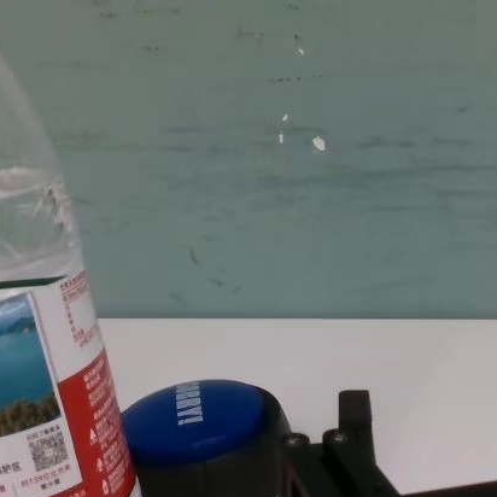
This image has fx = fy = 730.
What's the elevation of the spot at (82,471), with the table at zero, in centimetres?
Its height is 6 centimeters.
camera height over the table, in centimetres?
It's 18 centimeters up.
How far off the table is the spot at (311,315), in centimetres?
Its height is 0 centimeters.
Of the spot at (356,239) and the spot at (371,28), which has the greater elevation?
The spot at (371,28) is higher.
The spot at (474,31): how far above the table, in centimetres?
It's 18 centimeters up.
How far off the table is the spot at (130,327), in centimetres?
It's 0 centimeters up.
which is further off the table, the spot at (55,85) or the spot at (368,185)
It's the spot at (55,85).
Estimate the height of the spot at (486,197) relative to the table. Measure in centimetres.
Its height is 8 centimeters.
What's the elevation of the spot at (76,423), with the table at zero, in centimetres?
It's 8 centimeters up.
